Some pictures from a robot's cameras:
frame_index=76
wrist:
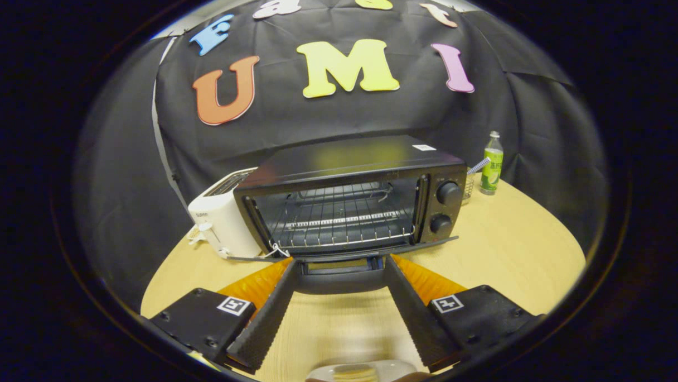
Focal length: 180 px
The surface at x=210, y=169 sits six hundred millimetres from the camera.
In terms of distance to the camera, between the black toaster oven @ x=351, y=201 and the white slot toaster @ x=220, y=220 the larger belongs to the black toaster oven.
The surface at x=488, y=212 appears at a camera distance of three hundred thirty-five millimetres.
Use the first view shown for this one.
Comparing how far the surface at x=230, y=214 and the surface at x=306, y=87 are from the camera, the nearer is the surface at x=230, y=214.
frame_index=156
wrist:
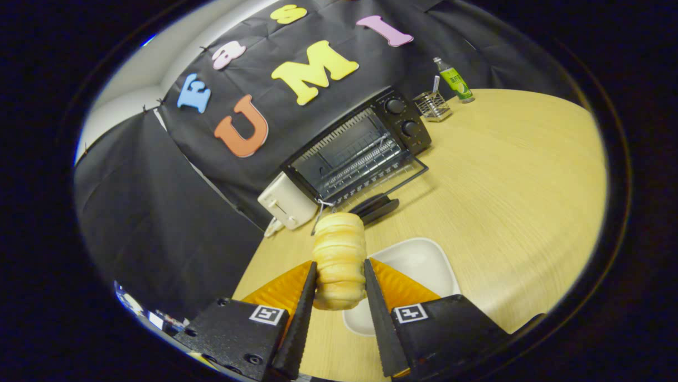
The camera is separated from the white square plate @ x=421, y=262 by one hundred eighty-seven millimetres.
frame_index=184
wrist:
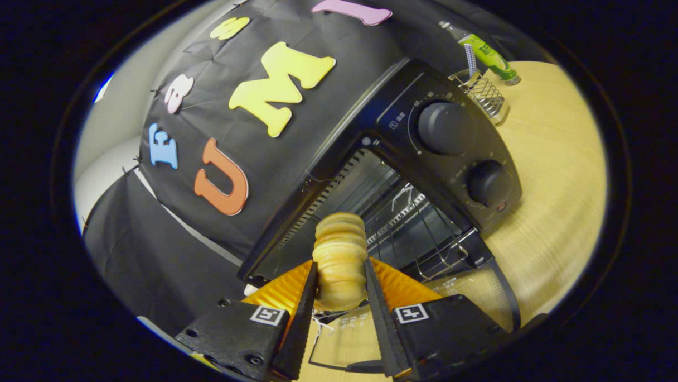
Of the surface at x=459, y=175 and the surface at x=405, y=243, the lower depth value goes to the surface at x=459, y=175.
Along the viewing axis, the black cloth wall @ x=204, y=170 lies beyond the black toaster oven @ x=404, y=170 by five hundred thirty-nine millimetres.
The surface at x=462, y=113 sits sixty-nine millimetres from the camera.
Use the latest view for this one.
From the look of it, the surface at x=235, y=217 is six hundred eighty-three millimetres from the camera.
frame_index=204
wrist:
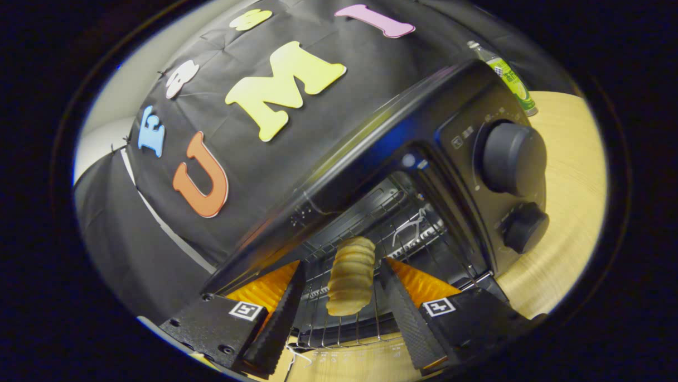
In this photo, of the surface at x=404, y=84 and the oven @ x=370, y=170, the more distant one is the surface at x=404, y=84.
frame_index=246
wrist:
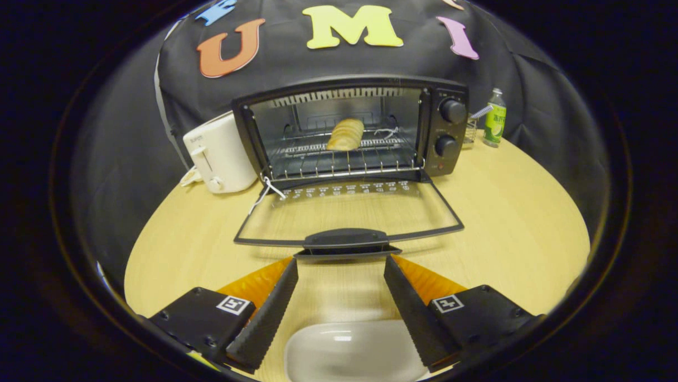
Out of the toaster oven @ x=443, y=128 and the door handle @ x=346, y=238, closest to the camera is the door handle.
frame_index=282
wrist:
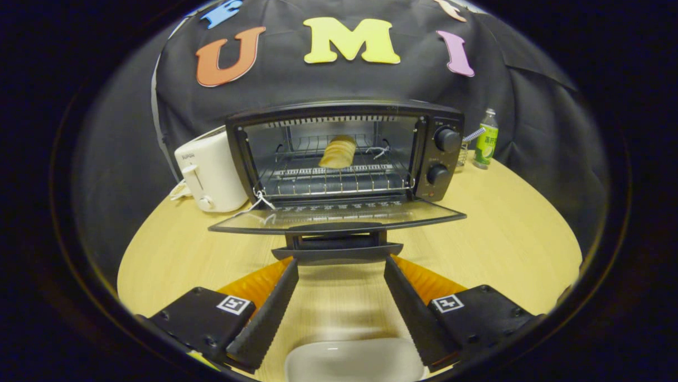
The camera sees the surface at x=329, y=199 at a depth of two hundred ninety-five millimetres.
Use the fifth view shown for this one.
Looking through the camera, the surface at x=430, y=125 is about two hundred eleven millimetres away.
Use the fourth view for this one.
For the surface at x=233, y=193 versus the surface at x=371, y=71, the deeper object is the surface at x=233, y=193.
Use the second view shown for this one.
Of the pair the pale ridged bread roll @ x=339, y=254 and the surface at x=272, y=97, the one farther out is the surface at x=272, y=97.
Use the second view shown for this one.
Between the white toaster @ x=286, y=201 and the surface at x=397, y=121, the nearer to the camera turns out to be the surface at x=397, y=121.
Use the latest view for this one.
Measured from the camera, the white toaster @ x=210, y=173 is two hundred forty-five millimetres away.
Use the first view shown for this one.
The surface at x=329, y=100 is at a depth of five hundred forty-nine millimetres.
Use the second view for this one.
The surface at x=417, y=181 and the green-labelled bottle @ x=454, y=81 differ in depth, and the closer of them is the surface at x=417, y=181.
